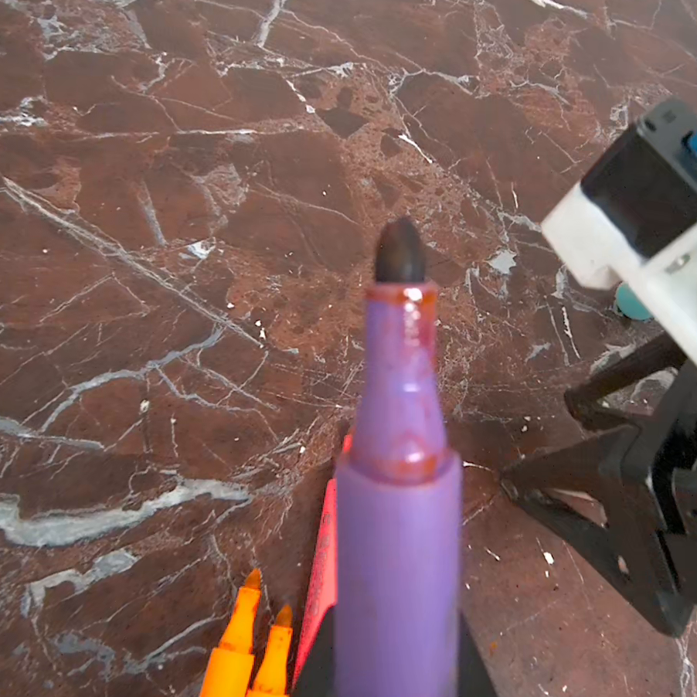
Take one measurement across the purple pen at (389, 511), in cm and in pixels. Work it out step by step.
Actual size ≈ 1.4 cm
Opposite edges: (337, 511), (461, 512)
Size in the image = √((461 - 337)² + (512 - 511)²) = 124 px
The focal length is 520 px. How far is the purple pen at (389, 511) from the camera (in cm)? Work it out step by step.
Distance from the camera = focal length × actual size / size in the image = 520 × 1.4 / 124 = 5.9 cm
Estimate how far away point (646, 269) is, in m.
0.153
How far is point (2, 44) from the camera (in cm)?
27.7
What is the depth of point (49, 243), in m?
0.238
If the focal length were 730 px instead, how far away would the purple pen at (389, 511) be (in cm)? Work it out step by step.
Distance from the camera = focal length × actual size / size in the image = 730 × 1.4 / 124 = 8.2 cm
